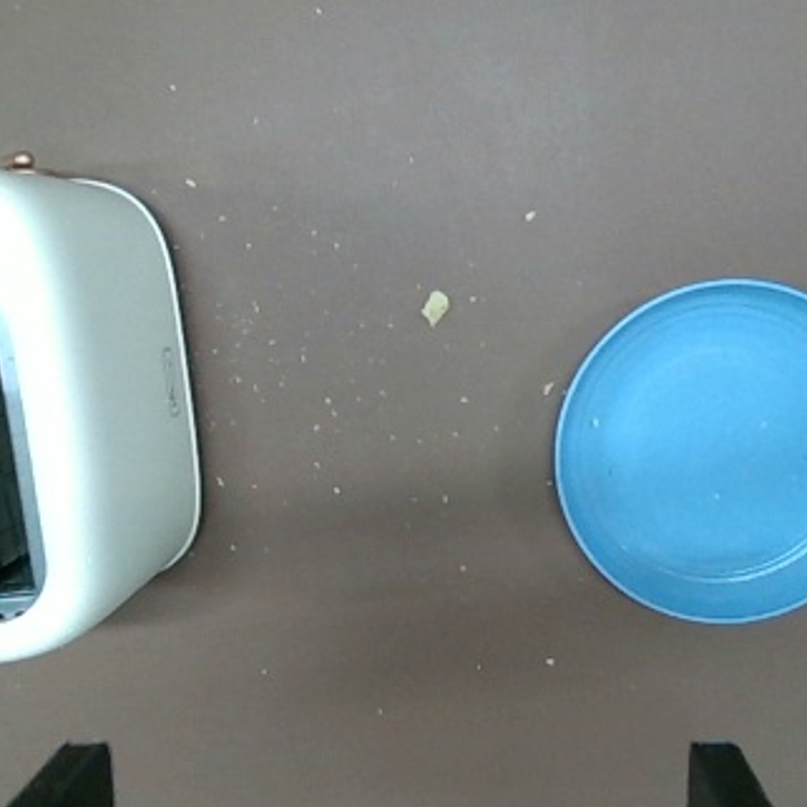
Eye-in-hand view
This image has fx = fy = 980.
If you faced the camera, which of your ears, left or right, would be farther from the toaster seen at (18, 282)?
left

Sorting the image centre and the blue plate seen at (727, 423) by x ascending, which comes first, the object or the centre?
the centre

